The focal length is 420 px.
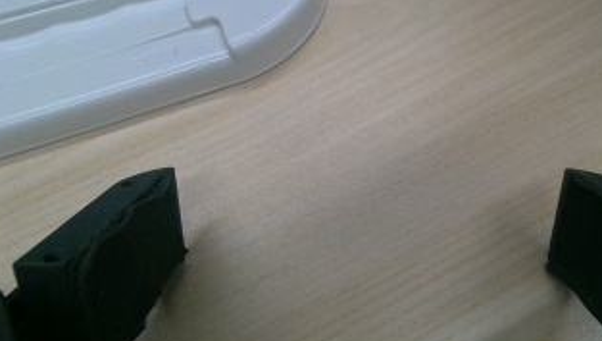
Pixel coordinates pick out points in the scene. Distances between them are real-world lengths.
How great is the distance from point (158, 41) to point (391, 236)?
0.275 feet

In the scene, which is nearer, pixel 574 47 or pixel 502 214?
pixel 502 214

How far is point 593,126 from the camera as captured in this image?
0.363 ft

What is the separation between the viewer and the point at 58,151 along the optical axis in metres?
0.118

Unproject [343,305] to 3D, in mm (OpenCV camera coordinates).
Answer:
(10, 31, 94)

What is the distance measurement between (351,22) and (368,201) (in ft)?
0.203

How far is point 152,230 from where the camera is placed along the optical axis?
7.9cm

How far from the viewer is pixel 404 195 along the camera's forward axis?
0.105 m

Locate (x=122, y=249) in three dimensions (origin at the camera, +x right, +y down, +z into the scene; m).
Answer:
(-0.029, 0.013, 0.070)

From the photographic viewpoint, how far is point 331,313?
0.094 meters

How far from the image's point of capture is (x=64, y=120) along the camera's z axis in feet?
0.377

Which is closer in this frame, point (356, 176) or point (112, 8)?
point (356, 176)

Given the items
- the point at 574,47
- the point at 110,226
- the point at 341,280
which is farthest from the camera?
the point at 574,47

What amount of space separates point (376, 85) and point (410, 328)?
67 mm

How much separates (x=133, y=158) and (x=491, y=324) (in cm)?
9.8

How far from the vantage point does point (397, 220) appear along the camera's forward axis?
10.3 centimetres

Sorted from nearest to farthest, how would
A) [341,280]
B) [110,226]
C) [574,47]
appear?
[110,226]
[341,280]
[574,47]

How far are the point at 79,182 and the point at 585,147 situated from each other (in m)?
0.136

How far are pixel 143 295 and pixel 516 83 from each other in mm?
112

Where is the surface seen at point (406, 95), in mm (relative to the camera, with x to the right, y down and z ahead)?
(31, -22, 119)

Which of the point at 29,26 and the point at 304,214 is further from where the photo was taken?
the point at 29,26

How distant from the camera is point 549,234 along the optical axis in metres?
0.098

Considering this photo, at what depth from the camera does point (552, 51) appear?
4.84 inches
